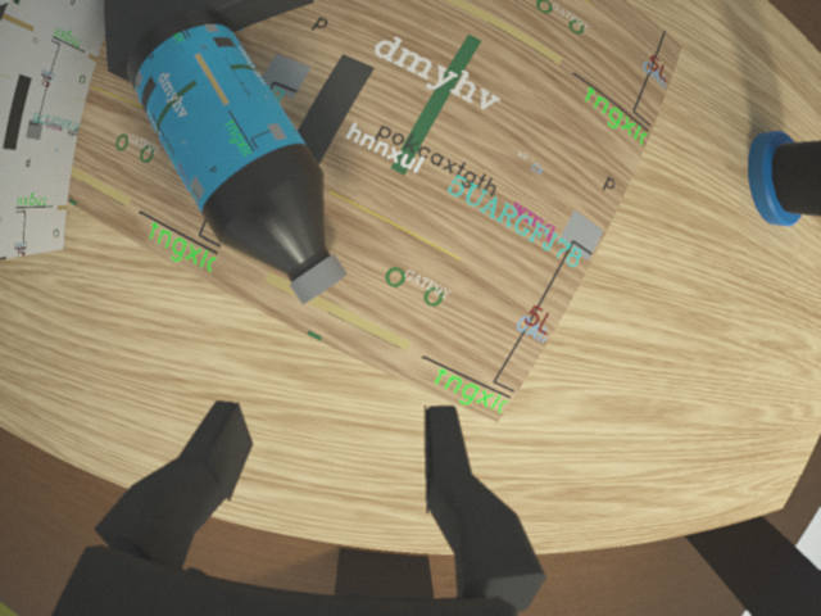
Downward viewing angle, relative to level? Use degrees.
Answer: 77
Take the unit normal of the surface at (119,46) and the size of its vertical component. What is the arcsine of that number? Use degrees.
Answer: 90
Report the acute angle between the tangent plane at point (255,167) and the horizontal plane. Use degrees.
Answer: 19
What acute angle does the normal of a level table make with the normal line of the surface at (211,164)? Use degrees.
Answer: 11
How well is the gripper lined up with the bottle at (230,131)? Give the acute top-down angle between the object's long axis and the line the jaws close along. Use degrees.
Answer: 59
